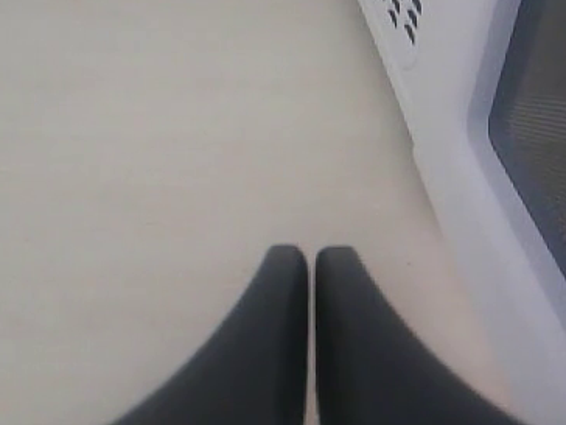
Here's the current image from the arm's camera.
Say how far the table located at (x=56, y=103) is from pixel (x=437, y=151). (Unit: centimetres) The direct distance between the table located at (x=56, y=103) and pixel (x=437, y=151) works out to 23.7 centimetres.
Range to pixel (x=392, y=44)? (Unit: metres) Pixel (x=392, y=44) is at a depth of 0.485 metres.
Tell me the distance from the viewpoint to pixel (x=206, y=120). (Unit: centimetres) From the viewpoint of this photo, pixel (x=206, y=120) is 47.4 centimetres away.
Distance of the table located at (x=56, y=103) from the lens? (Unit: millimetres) The distance from the camera to the table located at (x=56, y=103) is 477 millimetres.
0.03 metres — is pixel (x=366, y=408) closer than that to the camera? No
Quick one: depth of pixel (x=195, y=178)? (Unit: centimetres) In camera coordinates, pixel (x=195, y=178) has a depth of 42.9 centimetres.
